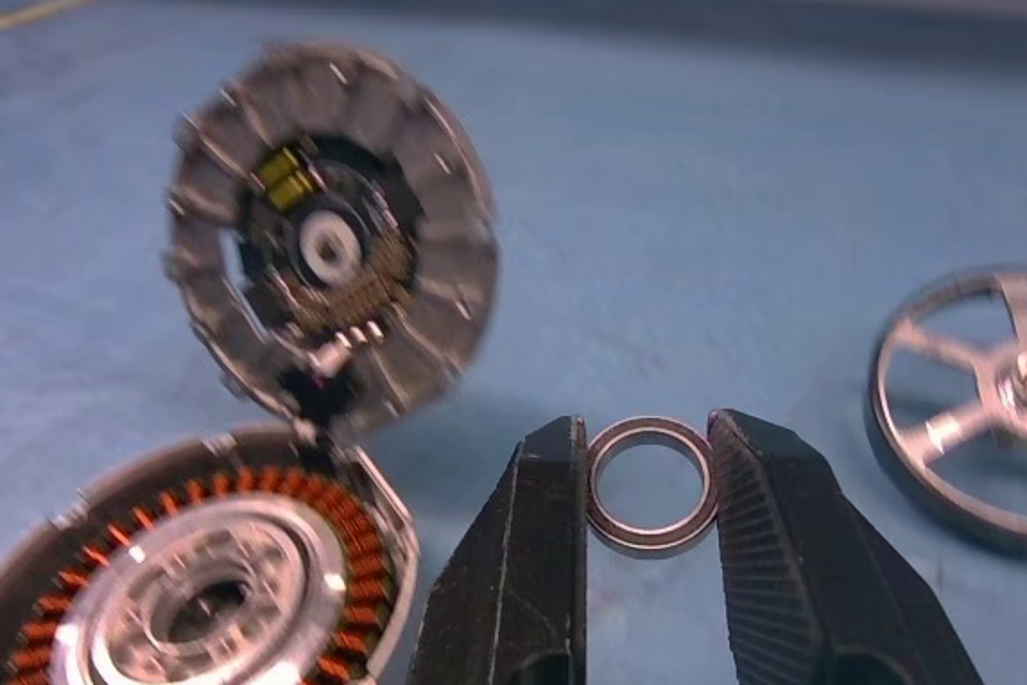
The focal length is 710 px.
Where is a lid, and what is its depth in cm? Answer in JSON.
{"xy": [332, 255], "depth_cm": 16.8}
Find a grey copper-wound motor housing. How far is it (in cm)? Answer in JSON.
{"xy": [205, 626], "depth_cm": 14.9}
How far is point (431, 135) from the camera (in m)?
0.15
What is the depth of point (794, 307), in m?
0.24
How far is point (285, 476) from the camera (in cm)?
17.4
